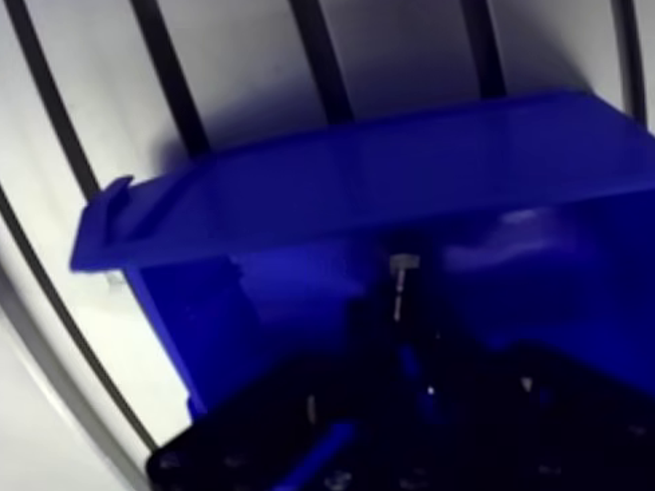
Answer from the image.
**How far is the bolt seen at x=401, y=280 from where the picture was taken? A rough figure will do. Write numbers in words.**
seventeen centimetres

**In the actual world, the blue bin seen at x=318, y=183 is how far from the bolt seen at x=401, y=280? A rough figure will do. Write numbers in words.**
six centimetres

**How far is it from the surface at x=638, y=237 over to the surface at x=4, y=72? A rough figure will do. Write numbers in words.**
twenty-three centimetres

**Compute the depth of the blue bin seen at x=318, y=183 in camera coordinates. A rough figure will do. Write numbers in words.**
twelve centimetres

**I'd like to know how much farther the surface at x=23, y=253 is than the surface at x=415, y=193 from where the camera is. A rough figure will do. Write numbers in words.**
ten centimetres

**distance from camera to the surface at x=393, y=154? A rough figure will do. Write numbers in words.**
thirteen centimetres

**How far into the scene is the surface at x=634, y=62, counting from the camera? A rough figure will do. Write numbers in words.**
fourteen centimetres

